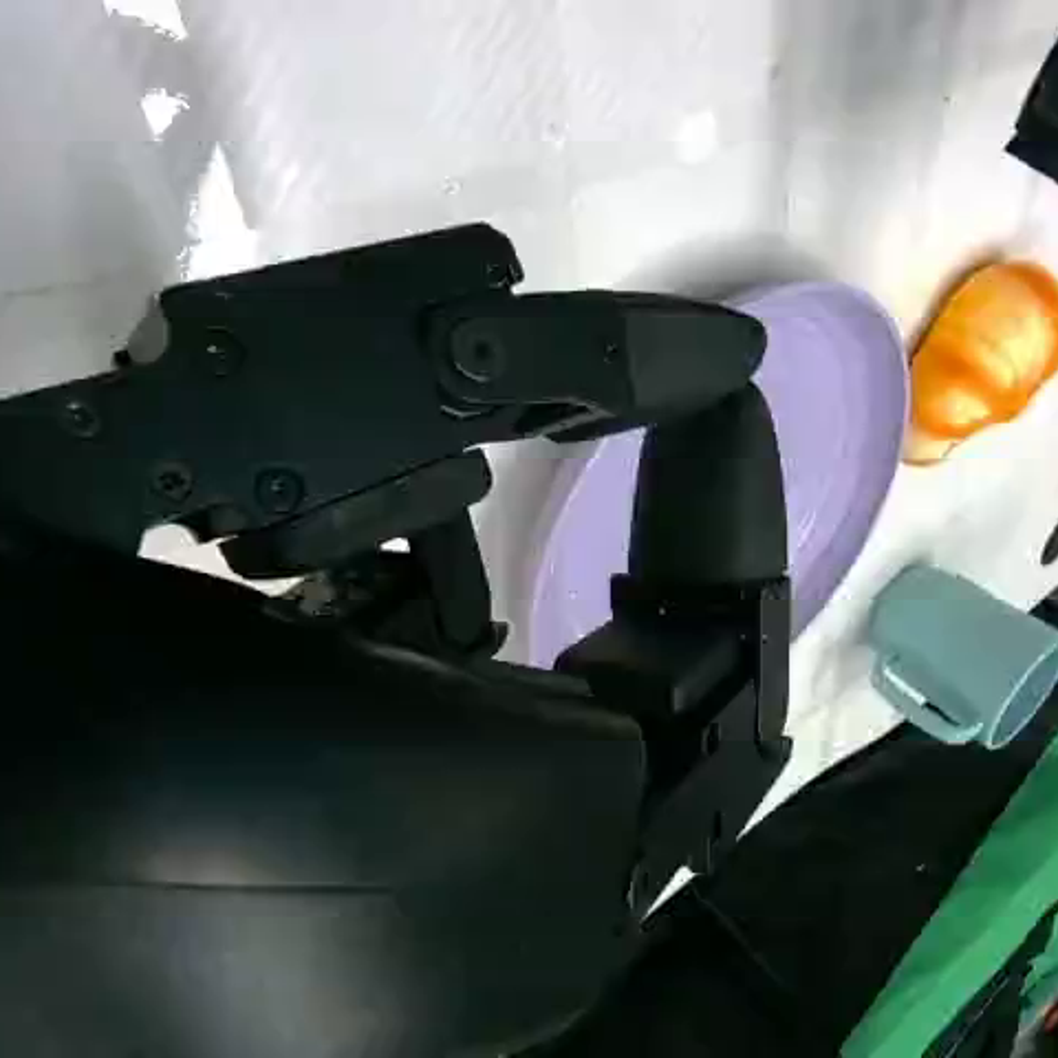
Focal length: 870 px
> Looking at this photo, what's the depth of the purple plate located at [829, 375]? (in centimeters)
35.0 cm
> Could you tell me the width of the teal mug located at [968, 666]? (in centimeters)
10.6 cm
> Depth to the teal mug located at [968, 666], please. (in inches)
18.5 in
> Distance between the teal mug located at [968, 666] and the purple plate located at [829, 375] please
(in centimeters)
20.7 cm
